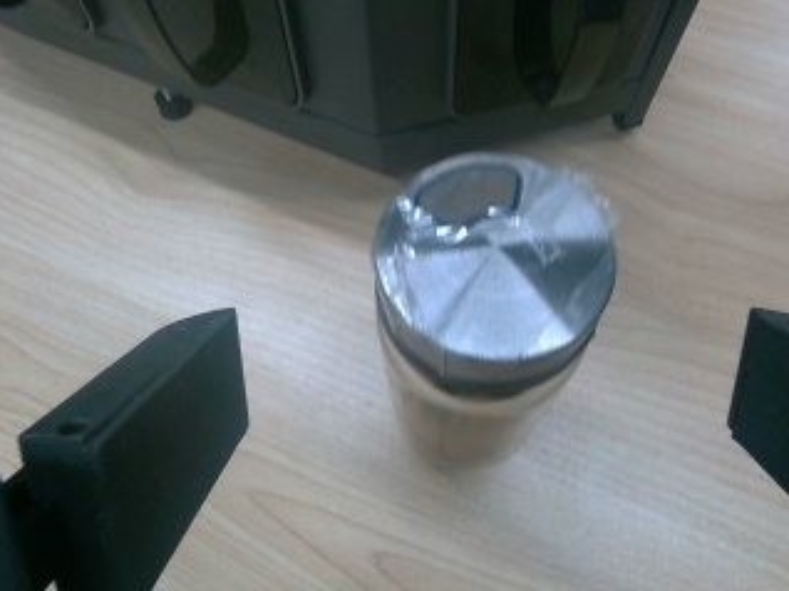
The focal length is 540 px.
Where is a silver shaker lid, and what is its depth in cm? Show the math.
Location: (494, 254)
Opposite edges: (496, 155), (496, 393)
Span in the image = 393 - 155 = 238 px
Physical span ≈ 5.6 cm
Distance from the camera = focal length × physical span / span in the image = 540 × 5.6 / 238 = 12.7 cm
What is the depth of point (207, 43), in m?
0.19
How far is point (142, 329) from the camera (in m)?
0.22
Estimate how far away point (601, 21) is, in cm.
16.8
